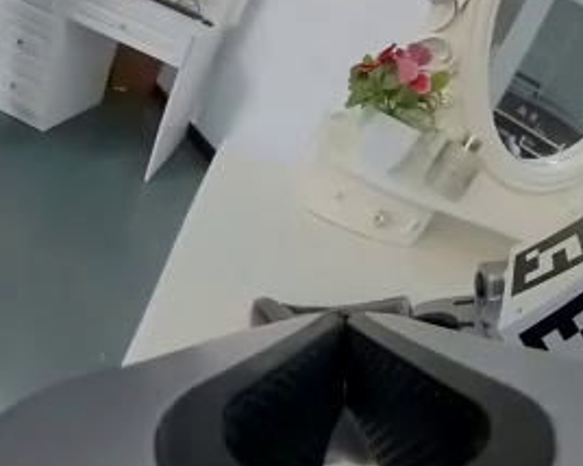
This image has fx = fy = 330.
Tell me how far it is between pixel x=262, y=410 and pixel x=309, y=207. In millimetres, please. 359 mm.
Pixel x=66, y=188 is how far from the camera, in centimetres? 133.2 cm.
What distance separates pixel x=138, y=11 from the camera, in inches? 43.7 in.
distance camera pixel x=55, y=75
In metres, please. 1.294 m.
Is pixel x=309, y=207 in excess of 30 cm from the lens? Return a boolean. True
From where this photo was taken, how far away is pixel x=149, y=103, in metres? 2.172 m.
